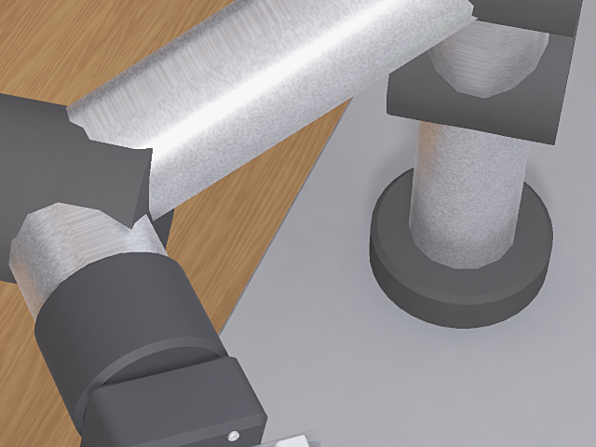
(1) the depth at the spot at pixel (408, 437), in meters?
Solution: 1.137 m
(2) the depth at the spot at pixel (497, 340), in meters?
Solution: 1.180 m
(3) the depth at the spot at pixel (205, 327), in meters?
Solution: 0.811 m
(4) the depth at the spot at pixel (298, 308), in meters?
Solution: 1.193 m
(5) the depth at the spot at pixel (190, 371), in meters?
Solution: 0.800 m
